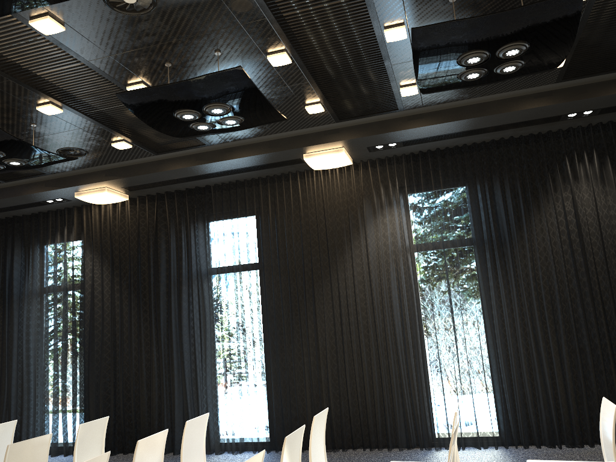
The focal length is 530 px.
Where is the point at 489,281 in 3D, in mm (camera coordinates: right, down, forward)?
(2090, 586, 6148)

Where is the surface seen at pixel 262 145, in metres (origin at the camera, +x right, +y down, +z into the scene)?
(-0.54, -1.00, 6.29)

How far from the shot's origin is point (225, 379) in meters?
6.73

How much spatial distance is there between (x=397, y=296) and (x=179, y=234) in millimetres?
3028

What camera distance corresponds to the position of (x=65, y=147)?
236 inches

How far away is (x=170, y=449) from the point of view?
6.88 m

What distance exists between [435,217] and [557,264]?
1.46 meters

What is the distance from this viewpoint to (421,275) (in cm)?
637

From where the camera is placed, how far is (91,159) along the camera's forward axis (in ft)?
21.1

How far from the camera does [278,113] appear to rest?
4557 mm

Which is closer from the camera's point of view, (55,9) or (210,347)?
(55,9)

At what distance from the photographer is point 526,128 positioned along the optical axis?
6.11m

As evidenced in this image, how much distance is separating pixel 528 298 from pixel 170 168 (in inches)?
176

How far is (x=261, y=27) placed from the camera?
12.9ft

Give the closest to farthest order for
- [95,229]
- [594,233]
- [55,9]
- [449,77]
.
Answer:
[55,9], [449,77], [594,233], [95,229]

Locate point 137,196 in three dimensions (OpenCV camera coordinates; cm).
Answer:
(-240, -49, 750)

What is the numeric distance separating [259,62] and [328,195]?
2.65 m

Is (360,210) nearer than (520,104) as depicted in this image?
No

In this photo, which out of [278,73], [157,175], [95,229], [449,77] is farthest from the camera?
[95,229]

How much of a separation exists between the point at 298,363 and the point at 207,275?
1707 mm

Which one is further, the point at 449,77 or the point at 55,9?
the point at 449,77

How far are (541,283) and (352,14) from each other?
12.2 ft

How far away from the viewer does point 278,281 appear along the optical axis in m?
6.85
